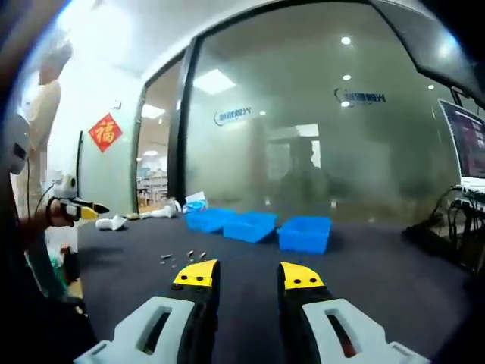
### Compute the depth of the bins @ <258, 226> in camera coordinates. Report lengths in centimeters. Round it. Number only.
43

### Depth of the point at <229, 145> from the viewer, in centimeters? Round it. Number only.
82

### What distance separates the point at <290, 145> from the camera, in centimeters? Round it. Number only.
65

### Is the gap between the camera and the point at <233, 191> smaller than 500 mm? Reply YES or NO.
NO

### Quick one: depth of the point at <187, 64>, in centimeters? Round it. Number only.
99

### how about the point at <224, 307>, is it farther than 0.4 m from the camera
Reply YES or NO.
NO

